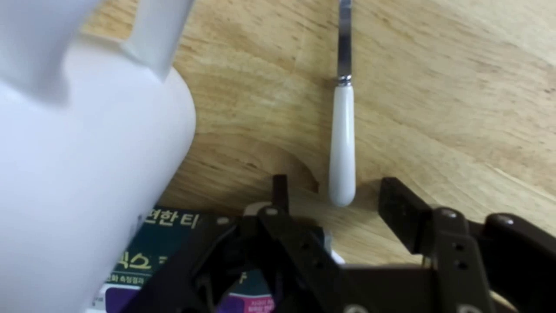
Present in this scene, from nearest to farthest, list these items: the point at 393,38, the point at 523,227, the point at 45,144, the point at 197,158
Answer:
the point at 45,144 → the point at 523,227 → the point at 393,38 → the point at 197,158

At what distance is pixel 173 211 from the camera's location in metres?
0.164

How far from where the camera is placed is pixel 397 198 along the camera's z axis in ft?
0.480

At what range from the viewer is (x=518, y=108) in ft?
0.496

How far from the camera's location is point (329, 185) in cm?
16.4

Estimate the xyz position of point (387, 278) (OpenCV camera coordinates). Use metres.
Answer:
(0.031, 0.034, 0.092)

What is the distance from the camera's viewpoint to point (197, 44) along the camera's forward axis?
14.5cm

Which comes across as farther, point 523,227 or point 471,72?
point 471,72

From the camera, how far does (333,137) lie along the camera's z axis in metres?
0.155

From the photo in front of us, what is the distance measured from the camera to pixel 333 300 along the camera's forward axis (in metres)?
0.073

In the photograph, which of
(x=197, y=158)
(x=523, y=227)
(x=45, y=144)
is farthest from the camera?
(x=197, y=158)

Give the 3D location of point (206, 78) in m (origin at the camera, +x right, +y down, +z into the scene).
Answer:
(-0.034, -0.037, 0.150)

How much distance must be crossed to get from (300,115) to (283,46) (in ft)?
0.108

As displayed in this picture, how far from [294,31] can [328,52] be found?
1.8 centimetres

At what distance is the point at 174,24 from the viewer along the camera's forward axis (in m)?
0.104

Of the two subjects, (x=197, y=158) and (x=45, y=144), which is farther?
(x=197, y=158)

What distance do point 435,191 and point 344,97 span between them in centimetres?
7.2

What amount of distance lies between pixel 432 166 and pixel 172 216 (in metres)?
0.135

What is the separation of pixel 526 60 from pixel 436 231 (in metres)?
0.099

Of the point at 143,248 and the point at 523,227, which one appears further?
the point at 143,248

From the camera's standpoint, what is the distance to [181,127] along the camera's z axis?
5.12 inches

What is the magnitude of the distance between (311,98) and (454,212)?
3.07 inches

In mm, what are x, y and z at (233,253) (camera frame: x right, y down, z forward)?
(-16, 34, 114)
